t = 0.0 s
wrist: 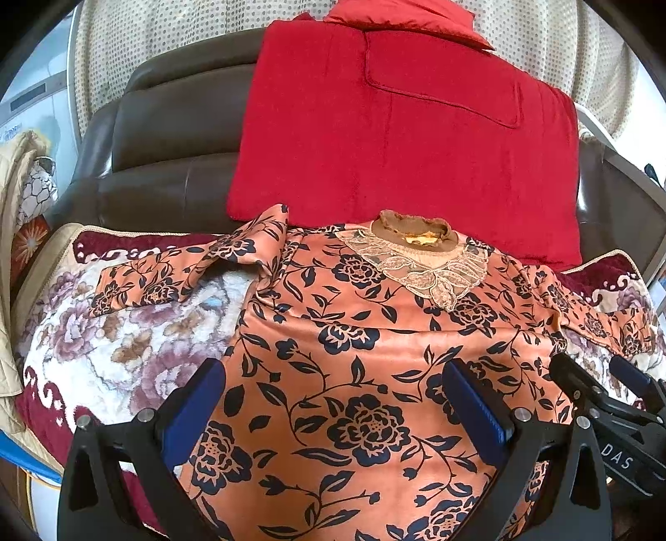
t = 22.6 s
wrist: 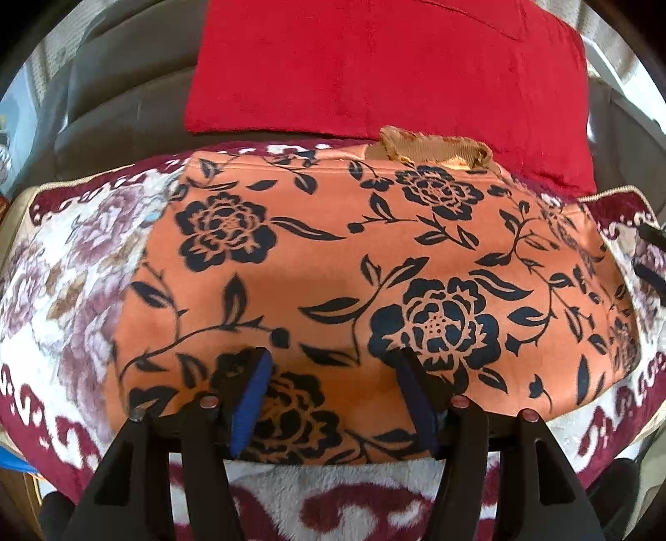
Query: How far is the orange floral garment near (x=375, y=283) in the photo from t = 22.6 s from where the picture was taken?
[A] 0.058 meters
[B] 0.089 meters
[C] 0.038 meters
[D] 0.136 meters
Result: [D]
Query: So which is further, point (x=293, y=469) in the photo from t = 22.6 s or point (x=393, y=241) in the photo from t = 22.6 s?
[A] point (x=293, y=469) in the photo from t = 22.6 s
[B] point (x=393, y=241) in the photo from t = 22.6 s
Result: [B]
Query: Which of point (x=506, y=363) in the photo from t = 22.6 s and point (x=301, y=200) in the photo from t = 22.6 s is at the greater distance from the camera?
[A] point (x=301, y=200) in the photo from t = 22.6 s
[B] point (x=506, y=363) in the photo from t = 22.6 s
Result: [A]
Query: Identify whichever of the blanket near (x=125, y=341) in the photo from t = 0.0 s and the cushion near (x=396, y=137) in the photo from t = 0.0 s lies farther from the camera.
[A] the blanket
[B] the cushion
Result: [B]
